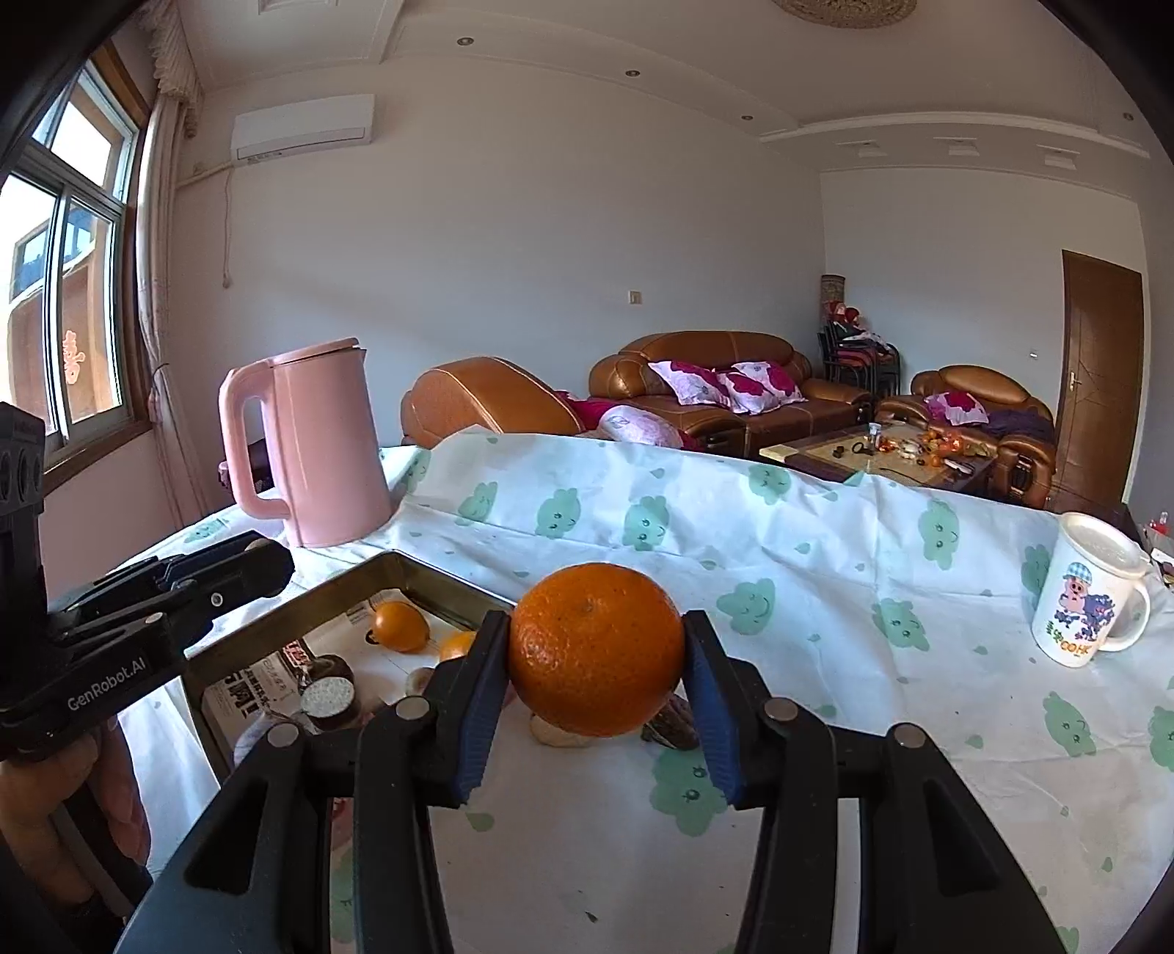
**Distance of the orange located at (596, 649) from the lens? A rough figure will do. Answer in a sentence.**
From the lens, the orange located at (596, 649) is about 4 inches away.

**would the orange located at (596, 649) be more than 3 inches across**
no

